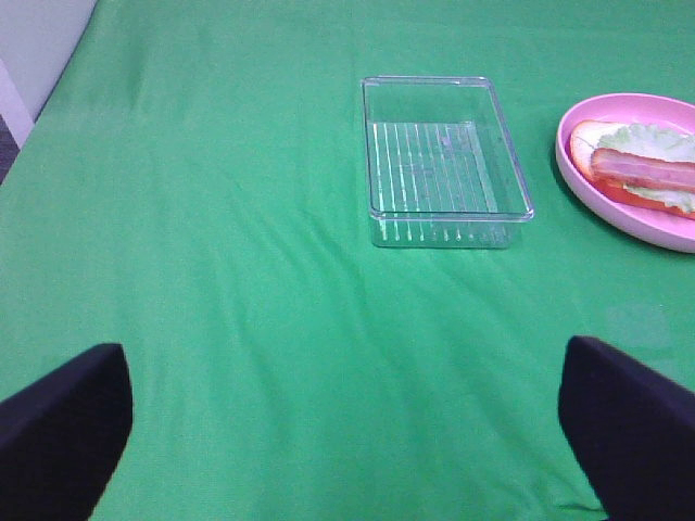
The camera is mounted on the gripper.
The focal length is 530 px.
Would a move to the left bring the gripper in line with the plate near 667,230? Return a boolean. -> false
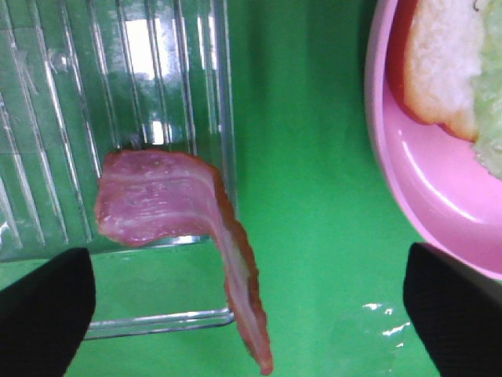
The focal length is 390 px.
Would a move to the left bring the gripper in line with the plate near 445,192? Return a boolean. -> false
